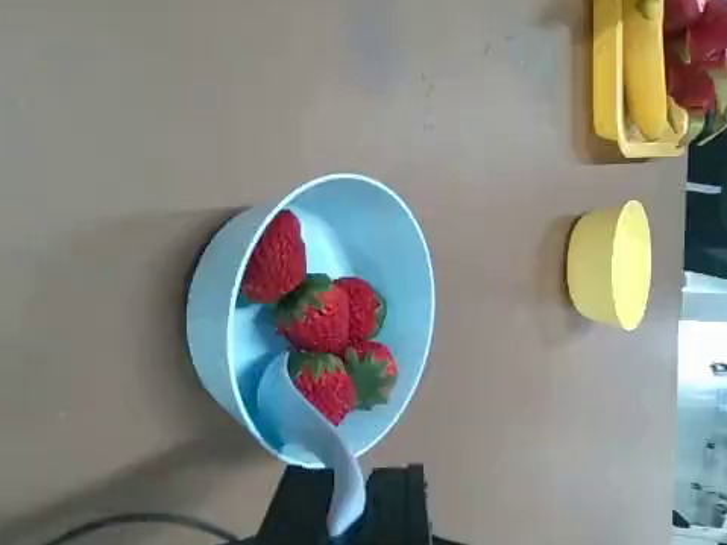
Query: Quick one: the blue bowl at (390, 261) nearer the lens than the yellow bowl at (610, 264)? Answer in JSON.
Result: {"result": true}
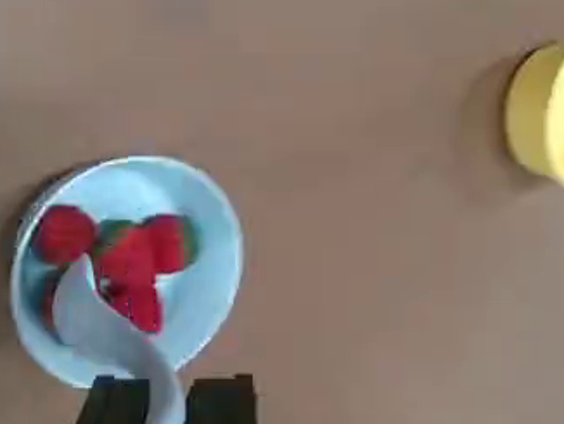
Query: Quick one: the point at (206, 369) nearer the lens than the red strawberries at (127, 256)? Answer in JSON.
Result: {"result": false}
